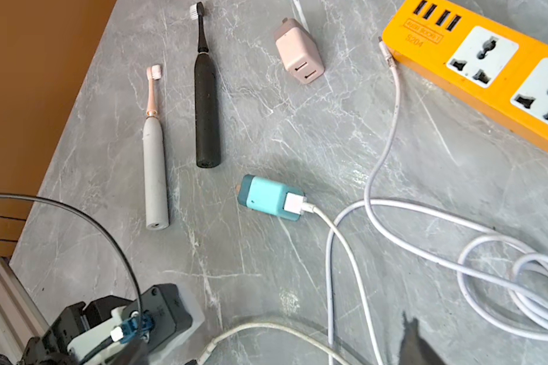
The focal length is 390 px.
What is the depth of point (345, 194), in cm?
33.7
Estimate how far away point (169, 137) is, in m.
0.503
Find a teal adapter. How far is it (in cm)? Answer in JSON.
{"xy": [268, 196], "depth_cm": 34.7}
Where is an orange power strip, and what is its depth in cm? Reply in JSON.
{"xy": [511, 77], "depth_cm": 25.8}
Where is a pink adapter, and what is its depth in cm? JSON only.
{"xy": [298, 53], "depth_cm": 36.1}
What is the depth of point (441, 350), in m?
0.265
